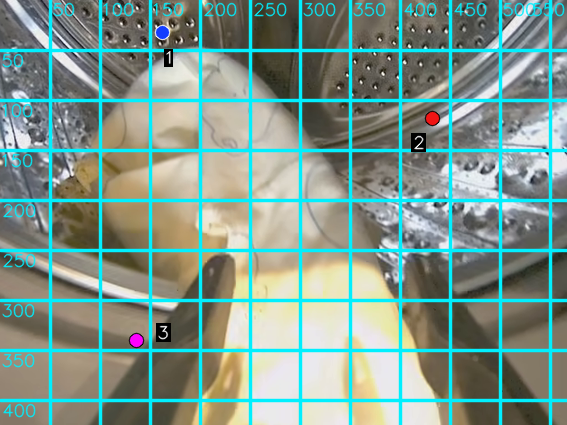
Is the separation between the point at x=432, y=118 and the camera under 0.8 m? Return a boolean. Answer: True
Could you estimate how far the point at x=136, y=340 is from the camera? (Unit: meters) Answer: 0.197 m.
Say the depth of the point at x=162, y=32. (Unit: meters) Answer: 0.417 m.
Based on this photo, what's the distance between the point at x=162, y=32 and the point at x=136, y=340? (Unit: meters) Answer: 0.318 m.
